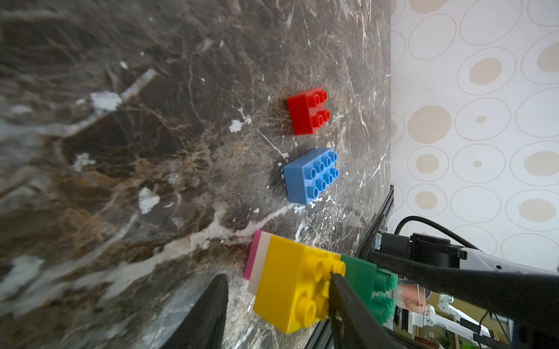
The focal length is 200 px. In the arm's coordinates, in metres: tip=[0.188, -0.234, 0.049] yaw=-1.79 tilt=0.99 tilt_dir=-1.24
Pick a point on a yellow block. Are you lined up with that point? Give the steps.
Yellow block: at (287, 289)
Spot straight below the gripper: (276, 285)
Error right in the picture ≈ -0.008 m, ignoring height (the point only appears right of the landing spot because of the viewpoint)
Error up in the picture ≈ 0.005 m, ignoring height (the point only appears below the landing spot because of the viewpoint)
Picture right, in the arm's axes = (cos(yaw), sin(yaw)) = (cos(-1.79), sin(-1.79)) = (-0.217, -0.976)
Picture up, in the arm's axes = (-sin(yaw), cos(yaw)) = (0.976, -0.217)
Move = error right · picture right + error up · picture up = -0.008 · (-0.217, -0.976) + 0.005 · (0.976, -0.217) = (0.007, 0.007) m
Goal = tip + move = (0.188, -0.234) + (0.007, 0.007) = (0.195, -0.227) m
Length of the move = √(0.007² + 0.007²) = 0.010 m
Lined up (within 0.02 m)? 0.010 < 0.02, so yes
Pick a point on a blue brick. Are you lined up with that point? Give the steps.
Blue brick: at (308, 175)
Spot straight below the gripper: (276, 285)
Error right in the picture ≈ 0.065 m
Error up in the picture ≈ 0.048 m
Picture right, in the arm's axes = (cos(yaw), sin(yaw)) = (cos(-1.79), sin(-1.79)) = (-0.217, -0.976)
Picture up, in the arm's axes = (-sin(yaw), cos(yaw)) = (0.976, -0.217)
Move = error right · picture right + error up · picture up = 0.065 · (-0.217, -0.976) + 0.048 · (0.976, -0.217) = (0.033, -0.074) m
Goal = tip + move = (0.188, -0.234) + (0.033, -0.074) = (0.221, -0.308) m
Length of the move = √(0.033² + (-0.074)²) = 0.081 m
Lined up (within 0.02 m)? 0.081 ≥ 0.02, so no
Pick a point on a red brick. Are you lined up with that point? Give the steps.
Red brick: at (307, 109)
Spot straight below the gripper: (276, 285)
Error right in the picture ≈ 0.068 m
Error up in the picture ≈ 0.099 m
Picture right, in the arm's axes = (cos(yaw), sin(yaw)) = (cos(-1.79), sin(-1.79)) = (-0.217, -0.976)
Picture up, in the arm's axes = (-sin(yaw), cos(yaw)) = (0.976, -0.217)
Move = error right · picture right + error up · picture up = 0.068 · (-0.217, -0.976) + 0.099 · (0.976, -0.217) = (0.082, -0.088) m
Goal = tip + move = (0.188, -0.234) + (0.082, -0.088) = (0.270, -0.322) m
Length of the move = √(0.082² + (-0.088)²) = 0.120 m
Lined up (within 0.02 m)? 0.120 ≥ 0.02, so no
